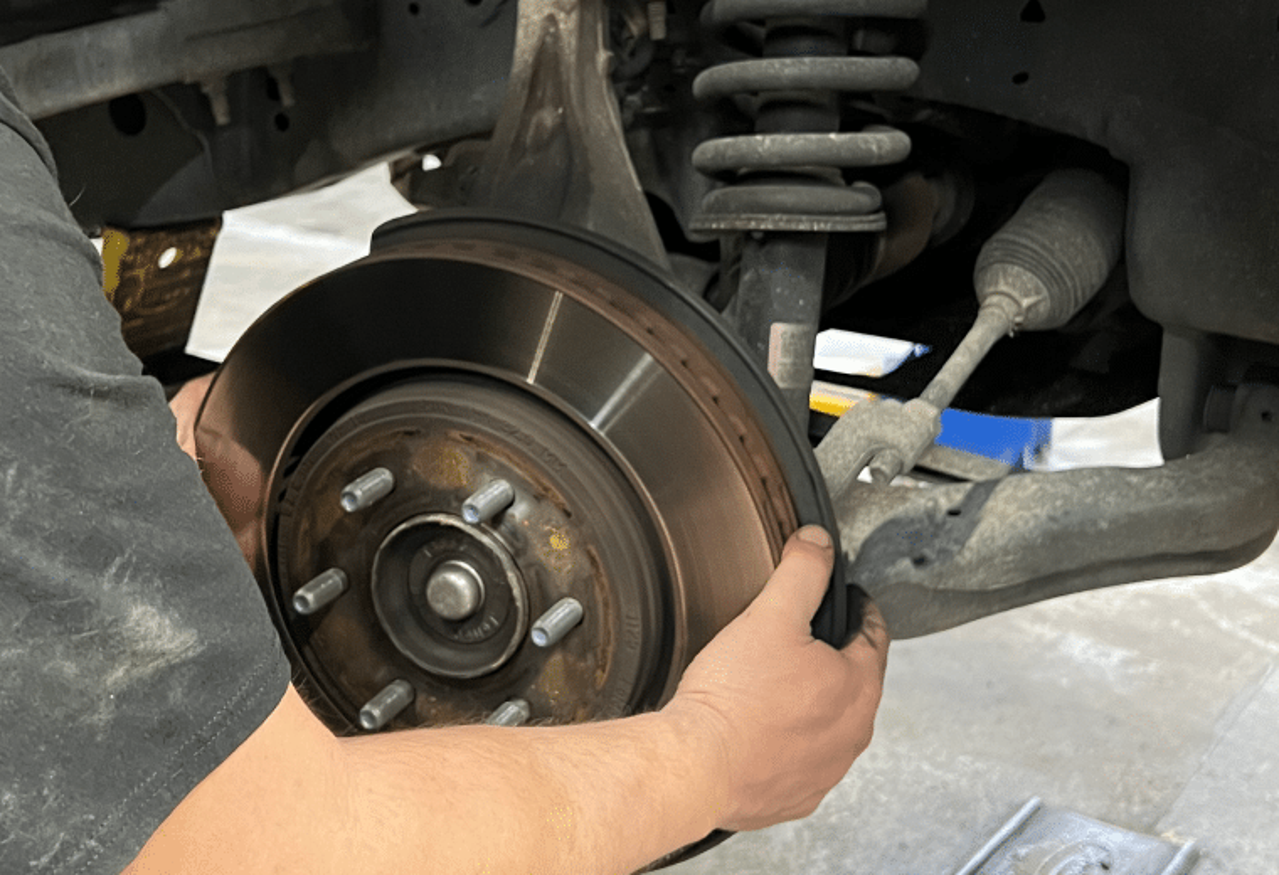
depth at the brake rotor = 100.7 centimeters
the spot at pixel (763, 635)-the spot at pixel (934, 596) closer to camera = The spot at pixel (763, 635)
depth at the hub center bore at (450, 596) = 102.8 centimeters
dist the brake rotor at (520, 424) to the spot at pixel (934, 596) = 29.3 centimeters
